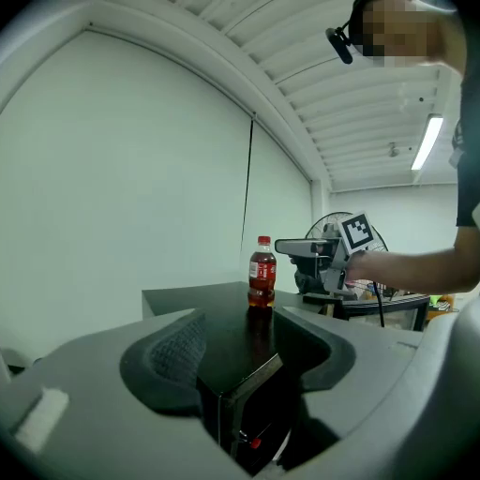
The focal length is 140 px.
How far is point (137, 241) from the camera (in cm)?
58.0
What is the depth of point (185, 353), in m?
0.077
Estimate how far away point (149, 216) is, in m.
0.621
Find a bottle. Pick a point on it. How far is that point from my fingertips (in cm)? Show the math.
Where the fingertips would meet: pixel (252, 304), depth ≈ 11.0 cm
Bottle: pixel (261, 273), depth ≈ 28.6 cm
Forward = object depth - fingertip depth = 28.6 - 11.0 = 17.6 cm
Right of the fingertips ≈ 3.1 cm
Down from the fingertips ≈ 1.7 cm
Distance = √(forward² + right² + down²) = √(17.6² + 3.1² + 1.7²) = 18.0 cm
